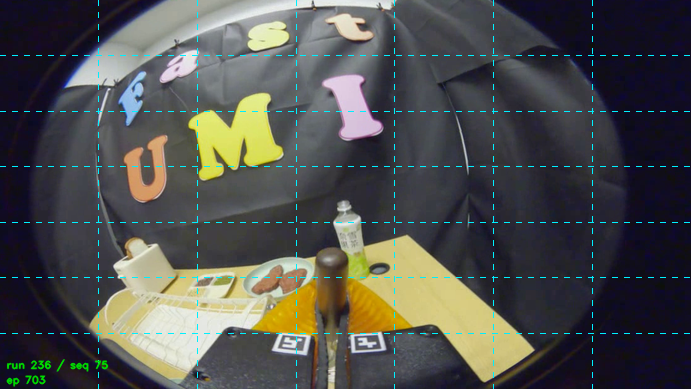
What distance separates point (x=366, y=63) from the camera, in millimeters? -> 661
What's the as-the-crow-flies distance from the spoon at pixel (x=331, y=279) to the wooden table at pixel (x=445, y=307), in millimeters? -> 322
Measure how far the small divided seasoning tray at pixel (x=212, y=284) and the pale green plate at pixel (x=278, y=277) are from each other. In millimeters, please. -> 229
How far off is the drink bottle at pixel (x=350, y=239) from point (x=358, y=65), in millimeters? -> 769
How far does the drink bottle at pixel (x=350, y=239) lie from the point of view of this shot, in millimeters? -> 410
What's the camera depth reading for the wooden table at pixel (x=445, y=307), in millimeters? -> 266
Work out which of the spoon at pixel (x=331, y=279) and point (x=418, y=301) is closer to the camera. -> spoon at pixel (x=331, y=279)
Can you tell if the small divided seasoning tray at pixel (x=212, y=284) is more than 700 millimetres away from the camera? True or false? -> False.
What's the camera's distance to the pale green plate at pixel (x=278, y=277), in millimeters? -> 472
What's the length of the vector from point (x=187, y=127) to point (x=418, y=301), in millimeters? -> 974
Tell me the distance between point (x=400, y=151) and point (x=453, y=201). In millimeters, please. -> 333
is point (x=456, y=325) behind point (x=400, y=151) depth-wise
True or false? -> False.
